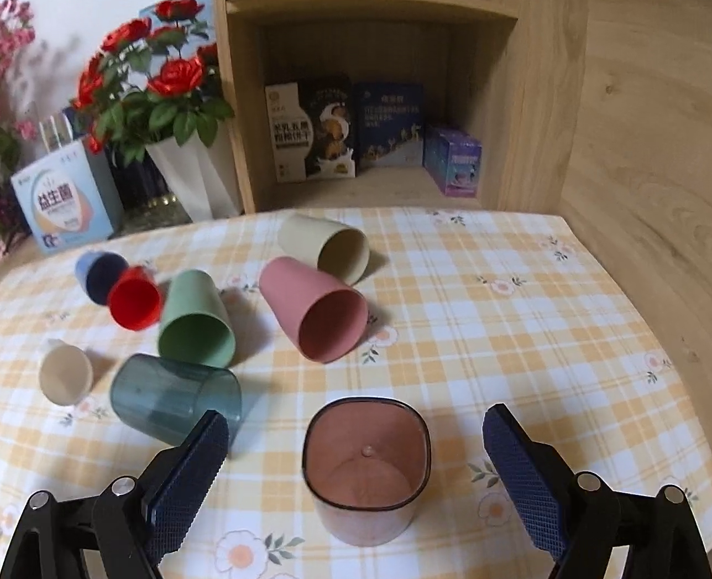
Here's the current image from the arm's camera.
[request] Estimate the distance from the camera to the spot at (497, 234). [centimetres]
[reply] 48.1
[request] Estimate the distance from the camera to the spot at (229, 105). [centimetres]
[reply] 40.8
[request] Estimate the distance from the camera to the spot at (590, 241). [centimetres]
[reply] 45.5
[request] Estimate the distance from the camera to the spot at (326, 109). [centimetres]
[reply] 61.6
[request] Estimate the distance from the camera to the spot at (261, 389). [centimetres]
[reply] 27.8
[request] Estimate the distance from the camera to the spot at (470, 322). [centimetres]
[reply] 33.5
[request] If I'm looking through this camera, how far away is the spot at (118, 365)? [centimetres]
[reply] 29.7
